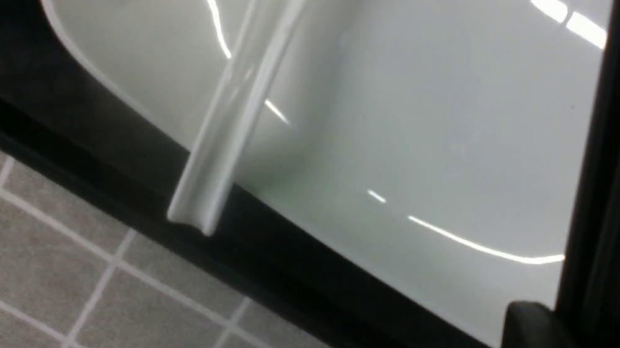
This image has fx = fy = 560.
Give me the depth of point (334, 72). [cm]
~18.8 cm.
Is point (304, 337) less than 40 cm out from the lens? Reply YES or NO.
YES.
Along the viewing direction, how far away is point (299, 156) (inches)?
~7.6 in.
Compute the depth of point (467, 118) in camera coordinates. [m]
~0.186 m.
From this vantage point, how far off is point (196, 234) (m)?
~0.206 m.
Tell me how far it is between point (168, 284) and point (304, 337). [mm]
~55 mm.
